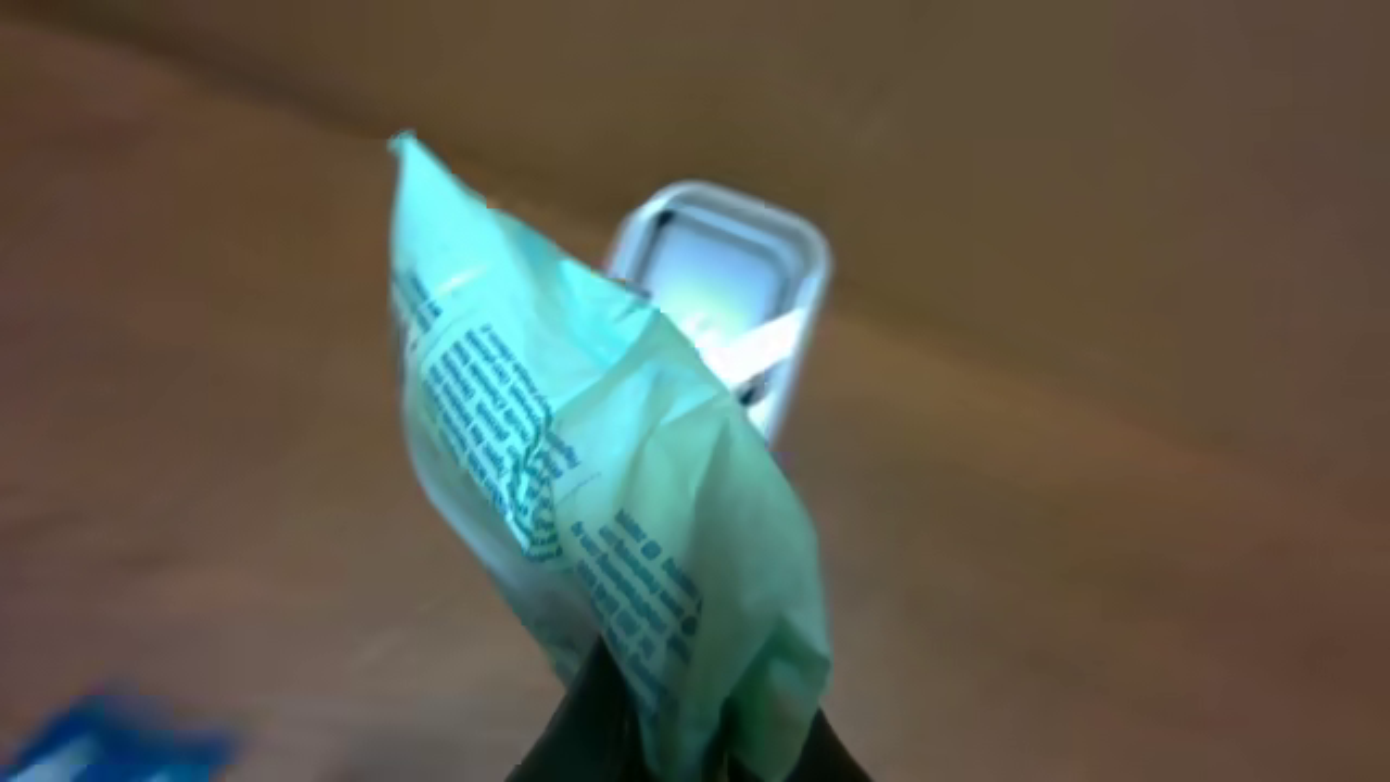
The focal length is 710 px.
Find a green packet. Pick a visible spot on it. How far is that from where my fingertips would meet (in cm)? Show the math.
Where the fingertips would meet: pixel (687, 646), depth ≈ 9.5 cm
Green packet: pixel (600, 476), depth ≈ 7.9 cm
Forward = object depth − fingertip depth = 7.9 − 9.5 = -1.6 cm
Right of the fingertips ≈ -1.0 cm
Down from the fingertips ≈ -2.5 cm
Total distance = √(forward² + right² + down²) = √((-1.6)² + (-1.0)² + (-2.5)²) = 3.1 cm
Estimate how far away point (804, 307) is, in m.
0.309
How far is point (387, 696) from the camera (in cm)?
27.9
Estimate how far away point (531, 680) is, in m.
0.291
